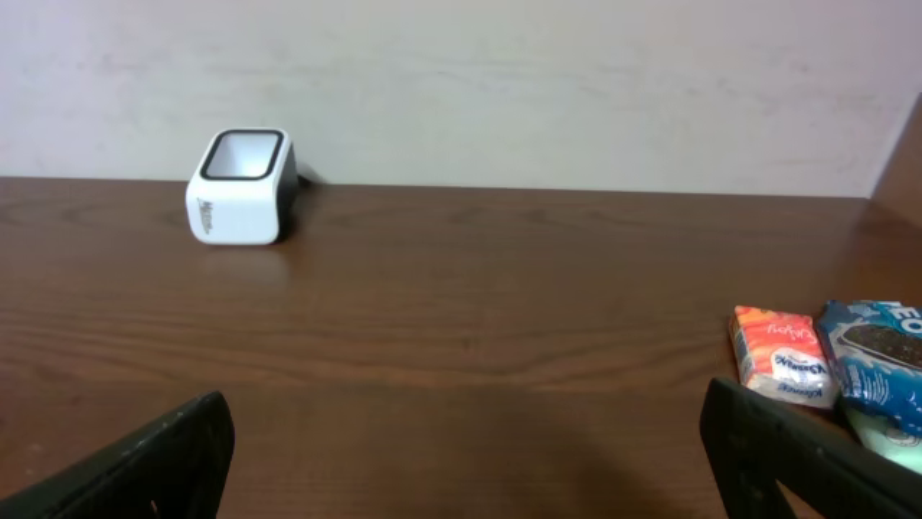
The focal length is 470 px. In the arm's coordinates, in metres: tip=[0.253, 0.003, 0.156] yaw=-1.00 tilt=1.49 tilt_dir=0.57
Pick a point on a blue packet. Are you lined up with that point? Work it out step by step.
Blue packet: at (869, 330)
Going straight down, the gripper lands: below the image
Error right in the image ~ 0.268 m
Error up in the image ~ 0.174 m
Image right, in the arm's axes = (cos(yaw), sin(yaw)) = (cos(-1.00), sin(-1.00)) = (0.540, -0.841)
Image up, in the arm's axes = (-sin(yaw), cos(yaw)) = (0.841, 0.540)
Move = error right * image right + error up * image up = 0.268 * (0.540, -0.841) + 0.174 * (0.841, 0.540) = (0.291, -0.131) m
Target = tip + move = (0.253, 0.003) + (0.291, -0.131) = (0.544, -0.128) m
Distance to move = sqrt(0.291**2 + (-0.131)**2) = 0.319 m
Lined up (within 0.02 m)? 0.319 >= 0.02, so no
